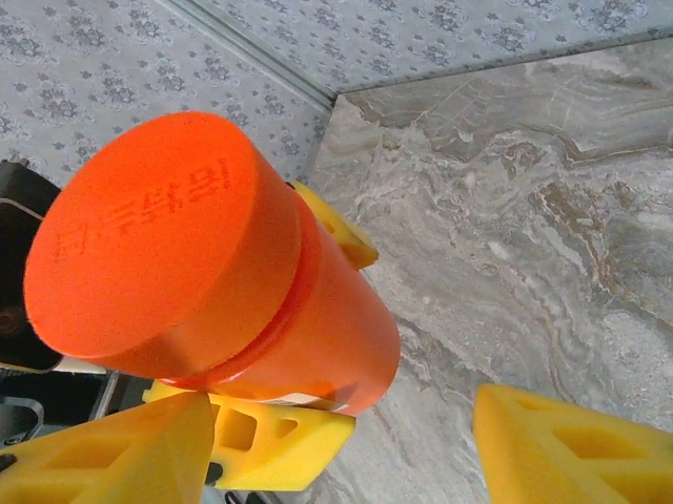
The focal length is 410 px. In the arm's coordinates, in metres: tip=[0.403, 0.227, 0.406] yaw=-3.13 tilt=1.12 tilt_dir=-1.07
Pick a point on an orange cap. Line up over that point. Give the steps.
Orange cap: pixel (164, 256)
Going straight down, the gripper lands at: (342, 407)
Gap right in the picture ≈ 0.007 m (as if seen from straight overhead; perspective puts the point's pixel left of the landing spot)
Gap up in the picture ≈ 0.019 m
Picture right, in the arm's axes = (cos(yaw), sin(yaw)) = (cos(-3.13), sin(-3.13)) = (-1.000, -0.012)
Picture up, in the arm's axes = (-sin(yaw), cos(yaw)) = (0.012, -1.000)
Move = gap right * picture right + gap up * picture up = 0.007 * (-1.000, -0.012) + 0.019 * (0.012, -1.000) = (-0.007, -0.019) m
New position = tip + move = (0.403, 0.227) + (-0.007, -0.019) = (0.396, 0.208) m
Length of the move = sqrt((-0.007)^2 + (-0.019)^2) = 0.02025 m
Lined up before moving (within 0.02 m)? 0.02025 >= 0.02, so no
